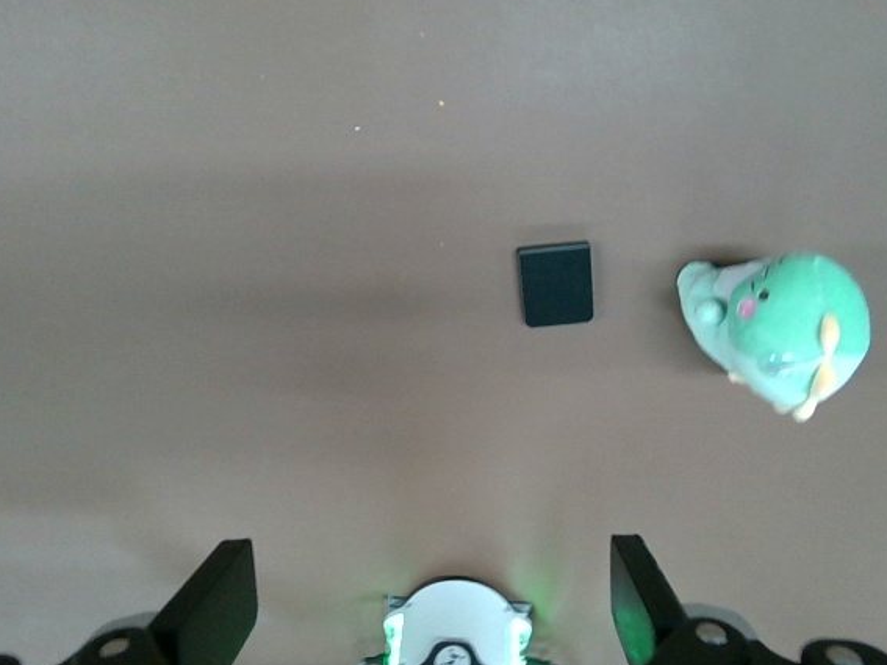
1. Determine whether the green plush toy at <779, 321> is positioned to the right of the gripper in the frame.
Yes.
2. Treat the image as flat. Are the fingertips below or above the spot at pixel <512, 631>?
The fingertips appear above the spot at pixel <512, 631> in the image.
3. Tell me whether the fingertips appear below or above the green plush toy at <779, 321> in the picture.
The fingertips appear below the green plush toy at <779, 321> in the picture.
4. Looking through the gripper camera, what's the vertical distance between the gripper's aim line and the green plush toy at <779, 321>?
About 30mm up.
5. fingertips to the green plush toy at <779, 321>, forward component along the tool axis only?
I'd say 296mm.
